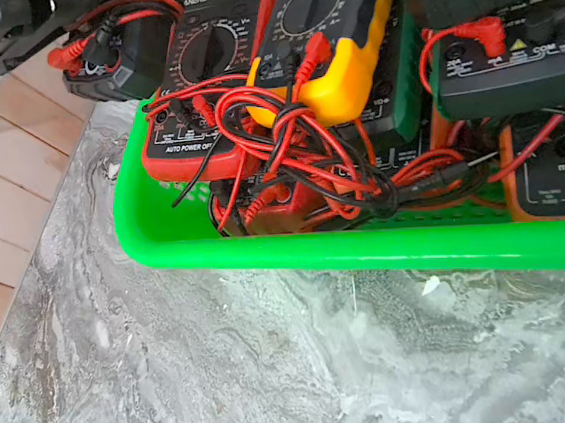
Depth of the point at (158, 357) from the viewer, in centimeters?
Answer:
Somewhere near 43.0cm.
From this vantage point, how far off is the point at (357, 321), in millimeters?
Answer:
It's about 339mm away.
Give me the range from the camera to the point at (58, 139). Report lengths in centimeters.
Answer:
The point at (58, 139) sits about 70.5cm away.
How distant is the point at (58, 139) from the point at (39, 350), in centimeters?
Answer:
Straight line: 29.7cm.
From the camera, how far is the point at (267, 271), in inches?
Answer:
It's roughly 15.6in from the lens.
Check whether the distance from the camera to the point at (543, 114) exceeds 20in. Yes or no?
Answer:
No
